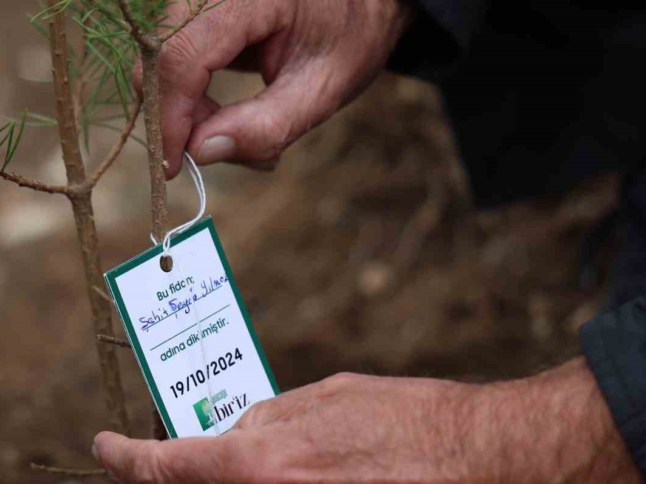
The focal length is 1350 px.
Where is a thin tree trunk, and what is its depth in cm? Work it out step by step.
Pixel: (87, 224)
Endpoints: (52, 17), (119, 431)
Apparent size = sqrt((119 - 52)^2 + (431 - 17)^2) = 419 px
Physical size: about 13.6 cm
Distance from the camera = focal length * physical size / apparent size = 1350 * 13.6 / 419 = 43.8 cm
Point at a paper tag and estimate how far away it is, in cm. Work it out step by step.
Pixel: (193, 334)
Endpoints: (159, 245), (224, 431)
Apparent size = sqrt((224 - 159)^2 + (431 - 245)^2) = 197 px
Physical size: about 6.3 cm
Distance from the camera = focal length * physical size / apparent size = 1350 * 6.3 / 197 = 43.2 cm
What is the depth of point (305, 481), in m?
0.396
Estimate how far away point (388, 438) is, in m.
0.403
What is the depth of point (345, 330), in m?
0.768
